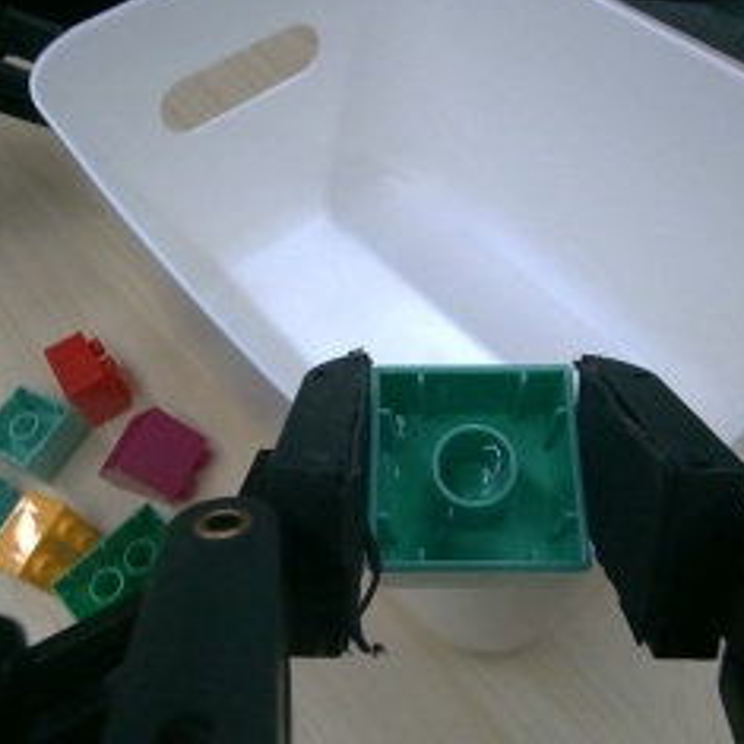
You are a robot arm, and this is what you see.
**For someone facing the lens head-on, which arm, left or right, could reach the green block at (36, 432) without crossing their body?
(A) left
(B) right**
(B) right

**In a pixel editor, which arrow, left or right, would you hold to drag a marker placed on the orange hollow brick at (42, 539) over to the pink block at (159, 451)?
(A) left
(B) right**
(B) right

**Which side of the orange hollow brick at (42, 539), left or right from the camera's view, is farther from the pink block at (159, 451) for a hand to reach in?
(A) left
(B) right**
(A) left

